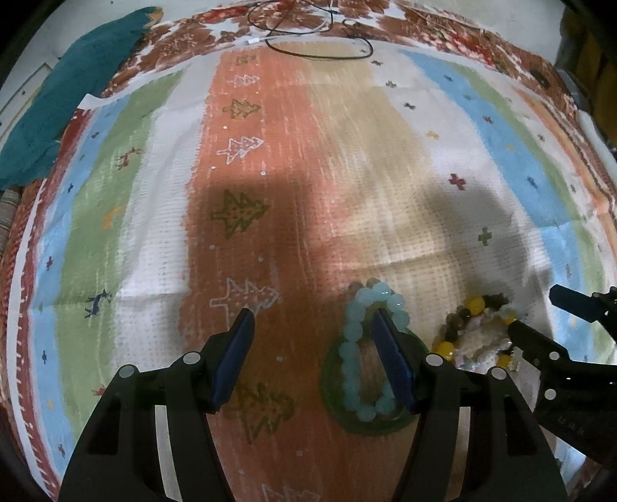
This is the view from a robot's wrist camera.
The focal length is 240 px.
Checking: how far is pixel column 121, row 167 from my camera right now? Roughly is fine.
The camera is 19 centimetres from pixel column 121, row 167.

Of pixel column 383, row 267 and pixel column 248, row 395, which one is farther from the camera?
Pixel column 383, row 267 is farther.

How far does pixel column 157, row 265 lie from the point of view of this shot? Roughly is fine.
Looks like 15 centimetres.

Depth to pixel column 240, row 452, please. Roughly is fine.
Maybe 10 centimetres.

Which object, pixel column 273, row 256 or pixel column 316, row 437, has more distance to the camera?
The more distant is pixel column 273, row 256.

